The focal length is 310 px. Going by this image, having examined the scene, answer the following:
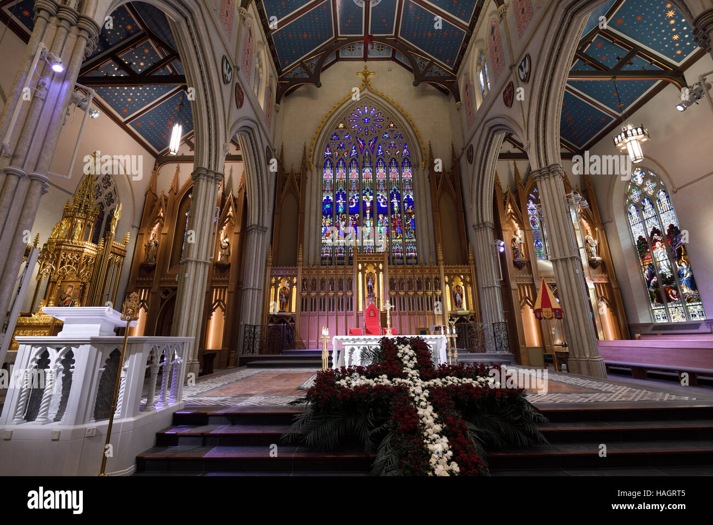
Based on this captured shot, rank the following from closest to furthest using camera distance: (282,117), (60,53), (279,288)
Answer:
(60,53), (279,288), (282,117)

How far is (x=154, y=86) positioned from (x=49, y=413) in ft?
41.0

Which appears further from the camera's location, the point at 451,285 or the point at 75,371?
the point at 451,285

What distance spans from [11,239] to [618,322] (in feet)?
56.6

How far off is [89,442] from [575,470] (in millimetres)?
4106

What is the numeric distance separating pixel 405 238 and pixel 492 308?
4.58 meters

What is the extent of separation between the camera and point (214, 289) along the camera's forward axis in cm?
1280

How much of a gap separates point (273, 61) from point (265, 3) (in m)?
2.34

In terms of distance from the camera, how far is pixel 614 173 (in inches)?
508

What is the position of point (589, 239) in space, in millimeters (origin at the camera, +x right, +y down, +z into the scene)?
(10051, -992, 13336)

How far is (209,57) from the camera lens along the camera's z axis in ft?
25.6

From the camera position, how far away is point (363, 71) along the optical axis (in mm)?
15398

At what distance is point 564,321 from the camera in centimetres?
732

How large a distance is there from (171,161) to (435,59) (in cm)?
1324

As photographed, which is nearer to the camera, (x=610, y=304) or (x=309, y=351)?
(x=309, y=351)

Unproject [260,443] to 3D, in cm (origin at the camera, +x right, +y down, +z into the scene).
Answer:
(-98, 184, 315)

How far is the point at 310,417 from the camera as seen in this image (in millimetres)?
3031

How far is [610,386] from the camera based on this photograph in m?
5.20

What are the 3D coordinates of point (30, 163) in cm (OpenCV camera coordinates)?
(-374, -114, 356)

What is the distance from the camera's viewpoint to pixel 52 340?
2.66 m

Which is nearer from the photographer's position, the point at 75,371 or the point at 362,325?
the point at 75,371

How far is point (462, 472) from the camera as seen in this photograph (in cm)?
196

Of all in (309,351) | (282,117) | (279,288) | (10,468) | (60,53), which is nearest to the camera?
(10,468)
